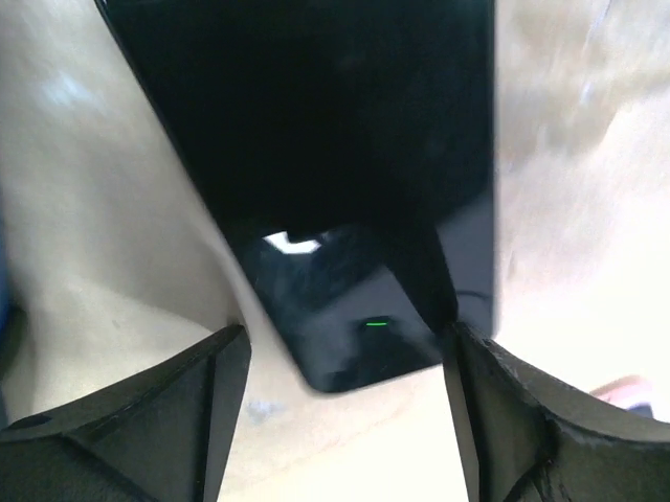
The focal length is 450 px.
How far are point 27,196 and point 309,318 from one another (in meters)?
0.081

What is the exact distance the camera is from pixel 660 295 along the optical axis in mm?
173

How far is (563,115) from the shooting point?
11.4 centimetres

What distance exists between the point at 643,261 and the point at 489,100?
0.102 meters

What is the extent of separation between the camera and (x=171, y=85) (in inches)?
3.76

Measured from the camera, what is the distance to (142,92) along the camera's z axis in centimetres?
9.8

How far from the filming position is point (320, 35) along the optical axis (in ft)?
0.297

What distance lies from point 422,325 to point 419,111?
3.17 inches

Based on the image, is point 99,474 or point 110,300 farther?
point 110,300

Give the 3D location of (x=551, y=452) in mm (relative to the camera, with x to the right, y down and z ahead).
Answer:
(32, 30, 63)

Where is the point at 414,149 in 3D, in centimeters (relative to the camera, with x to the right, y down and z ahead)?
(2.0, -2.5, 11.0)

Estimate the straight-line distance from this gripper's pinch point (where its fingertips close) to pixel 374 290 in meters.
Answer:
0.017

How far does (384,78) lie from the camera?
0.321 feet

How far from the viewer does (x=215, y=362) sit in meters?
0.118

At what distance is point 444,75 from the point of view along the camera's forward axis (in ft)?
0.324

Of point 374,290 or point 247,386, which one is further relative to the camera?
point 247,386

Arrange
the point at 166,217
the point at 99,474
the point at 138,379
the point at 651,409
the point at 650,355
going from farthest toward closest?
the point at 651,409, the point at 650,355, the point at 166,217, the point at 138,379, the point at 99,474

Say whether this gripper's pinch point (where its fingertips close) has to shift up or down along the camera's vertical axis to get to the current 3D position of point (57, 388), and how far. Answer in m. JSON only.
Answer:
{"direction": "down", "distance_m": 0.020}

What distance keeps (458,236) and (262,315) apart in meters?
0.067

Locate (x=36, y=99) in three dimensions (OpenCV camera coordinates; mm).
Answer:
(-61, -31, 96)

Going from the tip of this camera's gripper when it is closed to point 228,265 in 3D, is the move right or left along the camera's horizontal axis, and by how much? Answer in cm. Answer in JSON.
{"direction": "left", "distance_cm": 3.4}

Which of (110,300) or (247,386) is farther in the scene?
(247,386)

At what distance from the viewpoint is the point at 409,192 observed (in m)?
0.119

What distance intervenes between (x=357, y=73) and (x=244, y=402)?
13.4 centimetres

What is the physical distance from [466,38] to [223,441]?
11.8 centimetres

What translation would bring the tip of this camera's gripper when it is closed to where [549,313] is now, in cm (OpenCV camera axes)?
(8.0, -0.2, 2.1)

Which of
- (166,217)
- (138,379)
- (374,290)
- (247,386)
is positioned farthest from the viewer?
(247,386)
